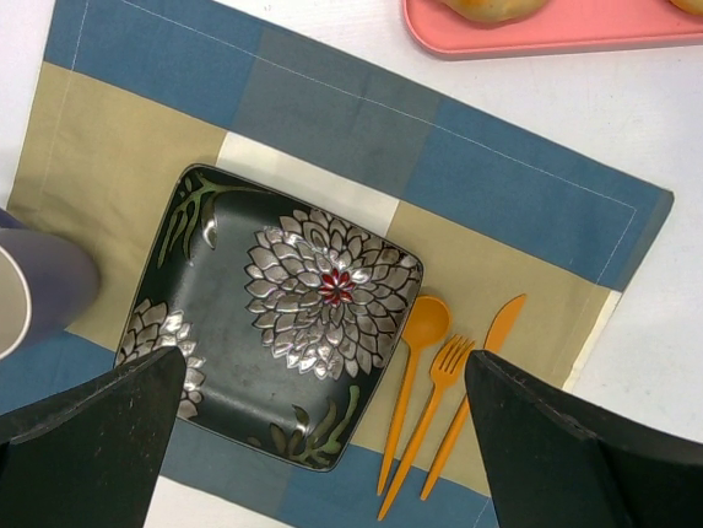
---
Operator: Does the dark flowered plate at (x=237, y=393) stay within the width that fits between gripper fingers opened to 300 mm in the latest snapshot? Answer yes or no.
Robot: yes
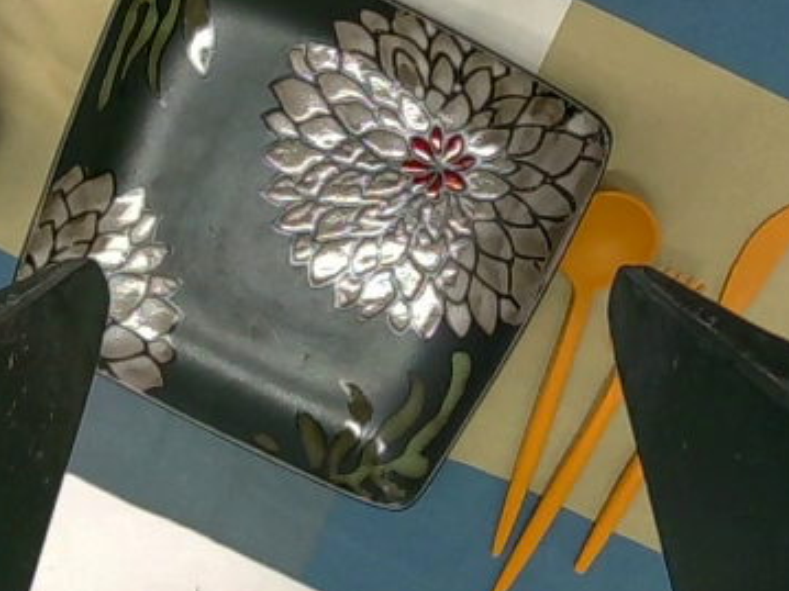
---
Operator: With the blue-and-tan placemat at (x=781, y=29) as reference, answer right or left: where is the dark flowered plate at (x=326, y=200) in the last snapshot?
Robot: left
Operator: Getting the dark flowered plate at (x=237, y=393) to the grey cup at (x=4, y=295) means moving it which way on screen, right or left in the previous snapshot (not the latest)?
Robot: left
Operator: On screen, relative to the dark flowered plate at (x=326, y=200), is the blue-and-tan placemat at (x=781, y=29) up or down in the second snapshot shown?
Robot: up
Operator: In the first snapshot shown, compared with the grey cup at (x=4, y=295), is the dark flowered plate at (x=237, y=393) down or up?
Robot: down
